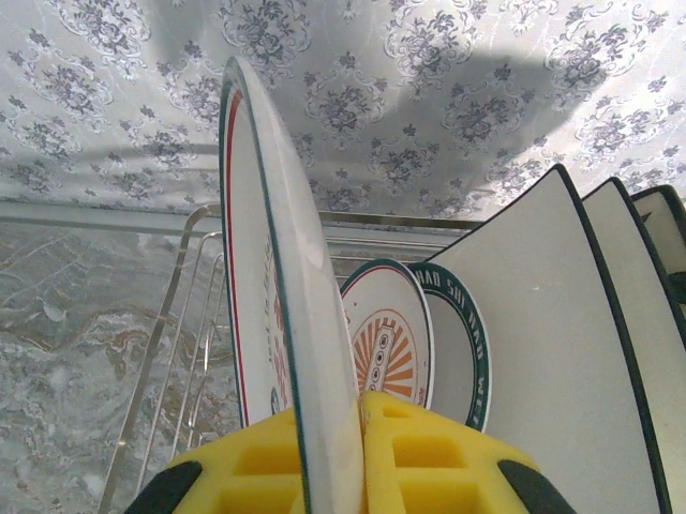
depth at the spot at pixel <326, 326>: 6.2 cm
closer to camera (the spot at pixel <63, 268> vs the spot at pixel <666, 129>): The spot at pixel <666, 129>
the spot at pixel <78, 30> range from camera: 30.2 cm
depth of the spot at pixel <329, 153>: 39.9 cm
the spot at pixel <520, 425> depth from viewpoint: 23.8 cm
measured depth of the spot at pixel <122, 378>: 39.7 cm
